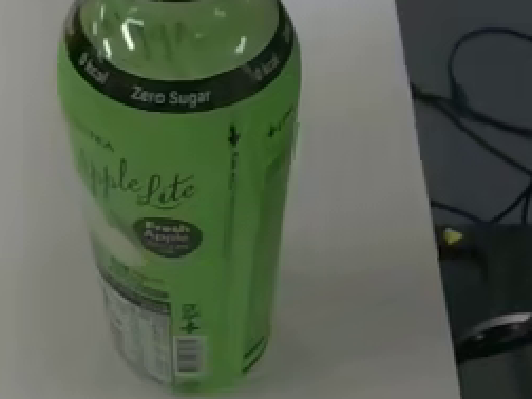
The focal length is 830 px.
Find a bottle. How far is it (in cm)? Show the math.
Position in the image: (176, 91)
Edge pixels: (62, 108), (296, 108)
Span in pixels = 296 − 62 = 234 px
Actual span ≈ 5.9 cm
Distance = focal length × actual span ÷ span in pixels = 830 × 5.9 ÷ 234 = 20.9 cm
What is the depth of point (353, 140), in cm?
40.8
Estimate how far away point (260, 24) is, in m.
0.197
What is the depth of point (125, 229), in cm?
23.3
